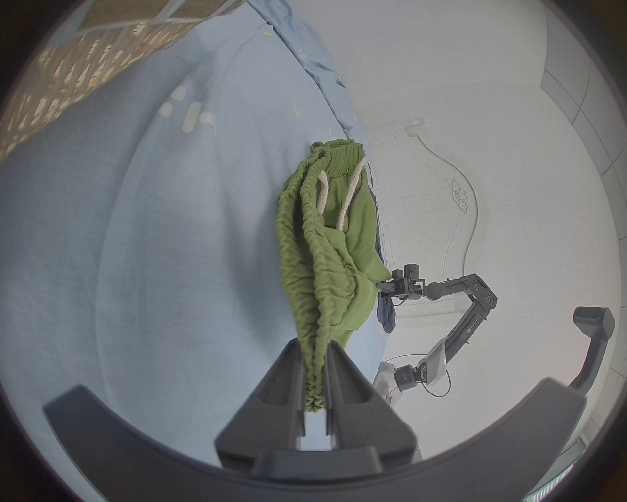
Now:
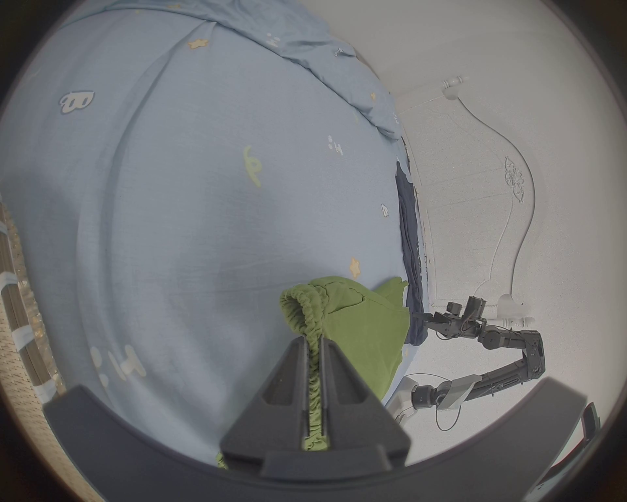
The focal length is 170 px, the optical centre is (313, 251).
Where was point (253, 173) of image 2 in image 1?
[297, 114]
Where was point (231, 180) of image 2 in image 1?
[288, 108]
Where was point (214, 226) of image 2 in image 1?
[280, 120]
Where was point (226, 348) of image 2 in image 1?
[276, 191]
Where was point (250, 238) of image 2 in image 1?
[296, 141]
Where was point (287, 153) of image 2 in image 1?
[310, 119]
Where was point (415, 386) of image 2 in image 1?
[395, 368]
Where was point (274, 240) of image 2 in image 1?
[306, 154]
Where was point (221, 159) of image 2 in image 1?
[283, 96]
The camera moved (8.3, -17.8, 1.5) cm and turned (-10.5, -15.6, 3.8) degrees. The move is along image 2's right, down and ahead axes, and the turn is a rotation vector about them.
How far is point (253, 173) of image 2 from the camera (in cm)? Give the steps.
In image 1: (297, 114)
Lens distortion: too large to triangulate
Depth ≈ 17.6 cm
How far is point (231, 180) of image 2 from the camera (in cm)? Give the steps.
In image 1: (288, 108)
Lens distortion: too large to triangulate
Depth ≈ 15.7 cm
